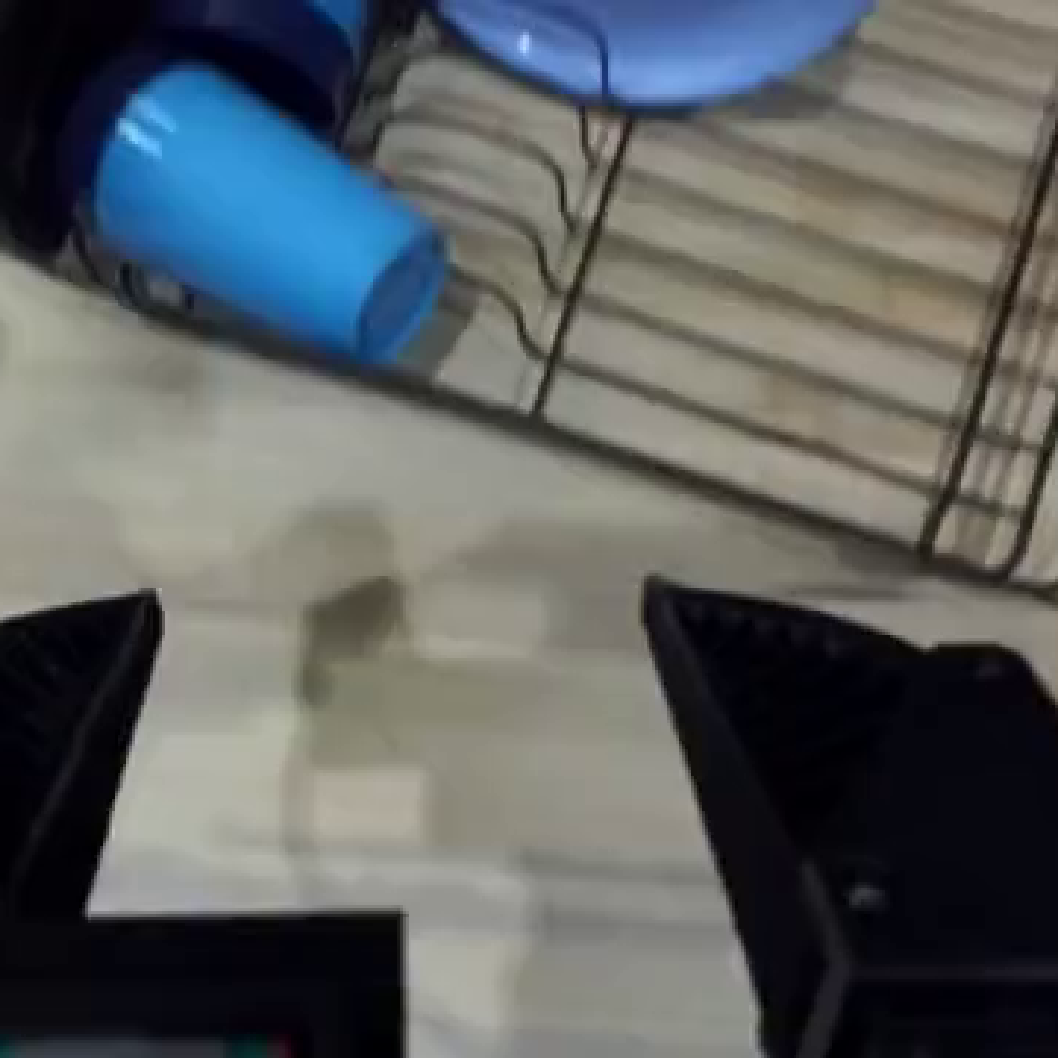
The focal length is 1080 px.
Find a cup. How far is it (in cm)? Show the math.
Location: (227, 201)
Edges: (80, 103), (418, 328)
Span in pixels = sqrt((418 - 80)^2 + (328 - 103)^2) = 406 px
Actual span ≈ 13.3 cm
Distance = focal length * actual span / span in pixels = 1080 * 13.3 / 406 = 35.4 cm
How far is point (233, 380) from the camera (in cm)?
44.4
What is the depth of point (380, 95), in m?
0.450
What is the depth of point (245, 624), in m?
0.434
